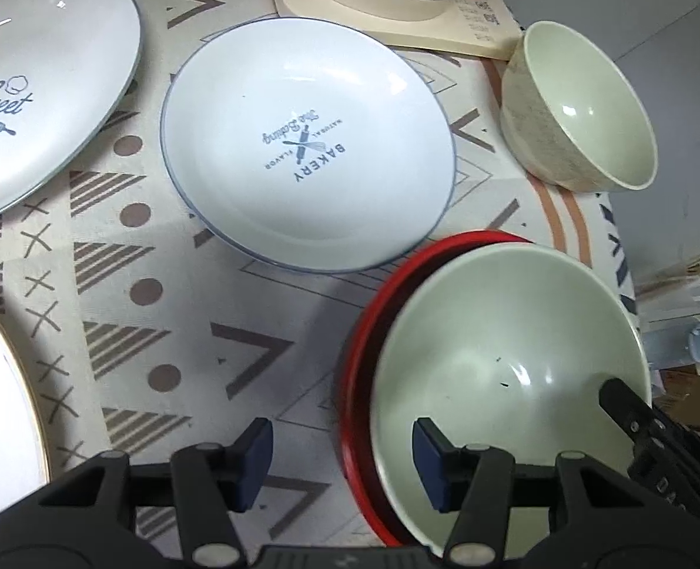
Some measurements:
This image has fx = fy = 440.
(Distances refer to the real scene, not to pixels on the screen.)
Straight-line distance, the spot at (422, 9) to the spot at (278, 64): 121 mm.
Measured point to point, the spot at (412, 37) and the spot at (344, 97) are 83 mm apart.
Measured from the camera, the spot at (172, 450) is 207 mm away.
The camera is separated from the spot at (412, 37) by 295 mm.
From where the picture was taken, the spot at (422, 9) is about 280 mm away.
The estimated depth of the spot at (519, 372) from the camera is 229 mm.
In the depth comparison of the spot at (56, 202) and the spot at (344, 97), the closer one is the spot at (56, 202).
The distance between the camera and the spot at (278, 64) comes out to 260 mm.
